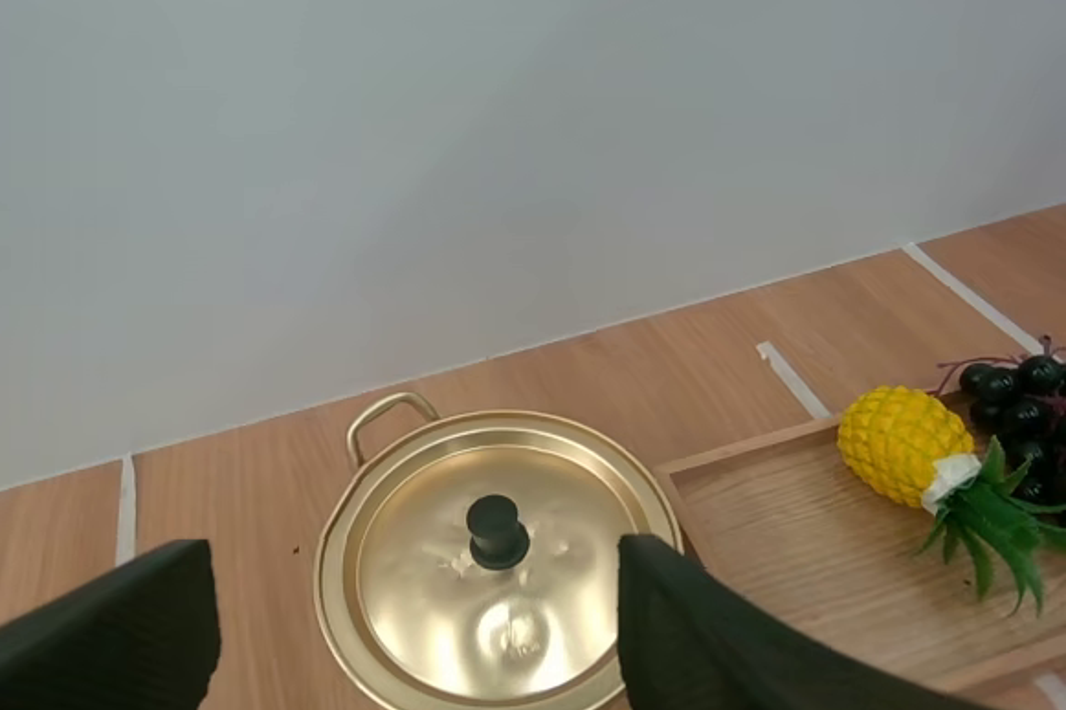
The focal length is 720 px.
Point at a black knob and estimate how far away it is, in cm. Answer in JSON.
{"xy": [492, 516], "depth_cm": 31.4}
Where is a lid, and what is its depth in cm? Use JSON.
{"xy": [468, 556], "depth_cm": 32.8}
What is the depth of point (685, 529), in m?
0.387
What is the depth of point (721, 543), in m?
0.396
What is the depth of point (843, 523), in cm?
39.7
